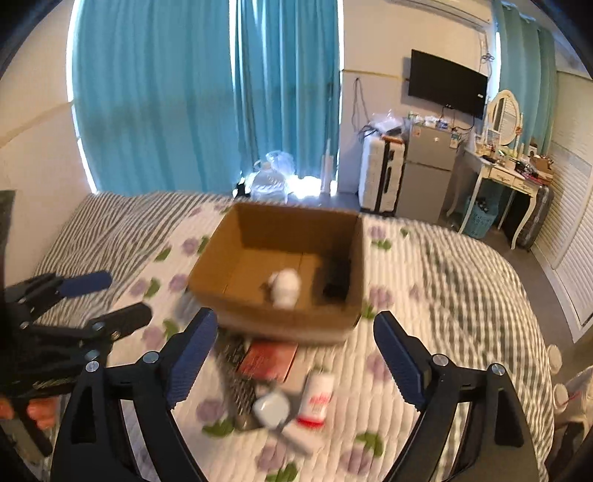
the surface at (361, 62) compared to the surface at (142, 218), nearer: the surface at (142, 218)
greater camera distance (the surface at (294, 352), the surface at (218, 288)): the surface at (218, 288)
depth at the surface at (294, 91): 168.4 centimetres
